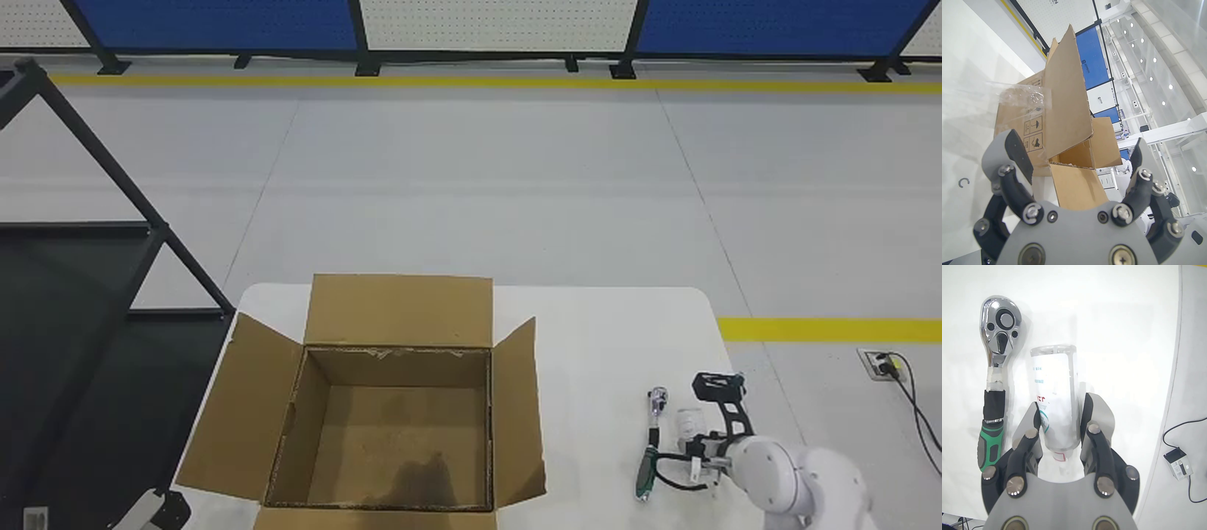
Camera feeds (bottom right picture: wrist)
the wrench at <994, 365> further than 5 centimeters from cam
Yes.

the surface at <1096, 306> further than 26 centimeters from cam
No.

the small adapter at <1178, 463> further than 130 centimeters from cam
No.

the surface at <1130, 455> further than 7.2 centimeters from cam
Yes.

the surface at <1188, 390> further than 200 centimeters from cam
No.

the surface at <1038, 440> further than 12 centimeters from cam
No.

